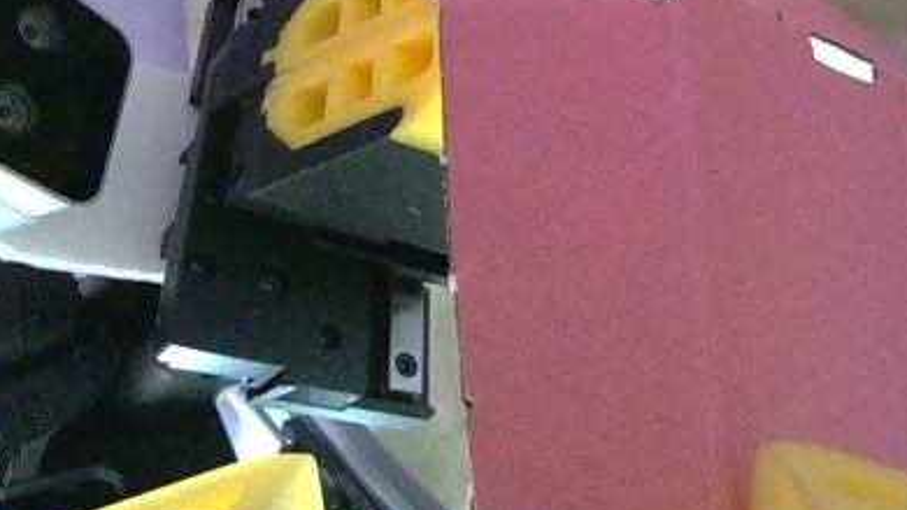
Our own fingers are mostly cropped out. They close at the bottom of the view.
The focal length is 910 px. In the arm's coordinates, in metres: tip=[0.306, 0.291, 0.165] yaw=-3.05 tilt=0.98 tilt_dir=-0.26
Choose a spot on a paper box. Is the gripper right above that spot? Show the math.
Paper box: pixel (703, 266)
Going straight down, the gripper lands at: (537, 489)
Error right in the picture ≈ 0.004 m
Error up in the picture ≈ 0.022 m
Picture right, in the arm's axes = (cos(yaw), sin(yaw)) = (cos(-3.05), sin(-3.05)) = (-0.996, -0.091)
Picture up, in the arm's axes = (-sin(yaw), cos(yaw)) = (0.091, -0.996)
Move = error right · picture right + error up · picture up = 0.004 · (-0.996, -0.091) + 0.022 · (0.091, -0.996) = (-0.002, -0.022) m
Target = tip + move = (0.306, 0.291) + (-0.002, -0.022) = (0.304, 0.269) m
Length of the move = √((-0.002)² + (-0.022)²) = 0.022 m
Lined up (within 0.02 m)? 0.022 ≥ 0.02, so no
